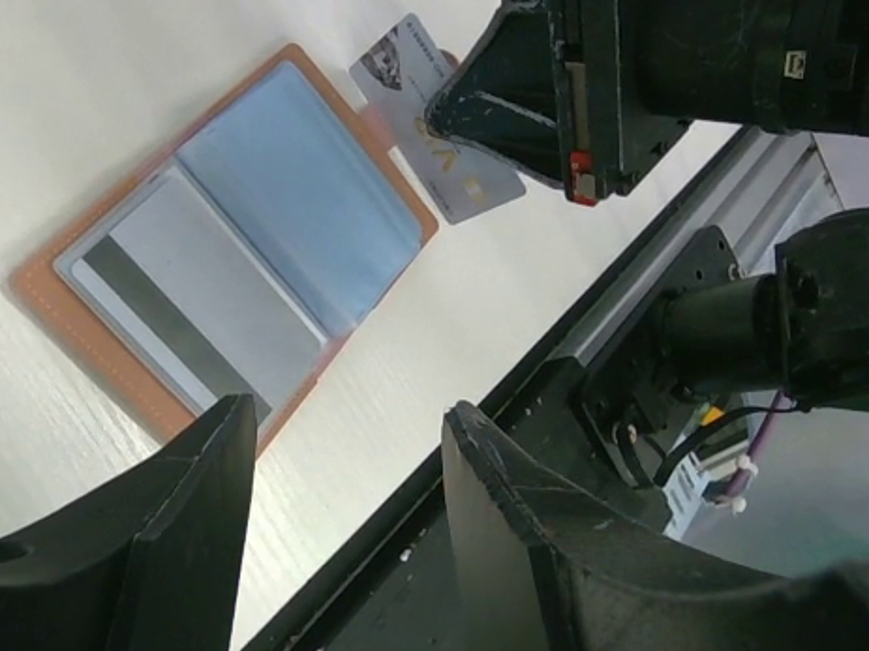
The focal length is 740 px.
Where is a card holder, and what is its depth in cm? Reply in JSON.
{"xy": [224, 272], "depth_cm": 26.8}
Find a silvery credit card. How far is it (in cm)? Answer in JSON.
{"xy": [402, 70], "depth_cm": 30.1}
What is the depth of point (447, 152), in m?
0.313
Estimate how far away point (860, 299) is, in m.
0.320
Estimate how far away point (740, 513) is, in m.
0.455
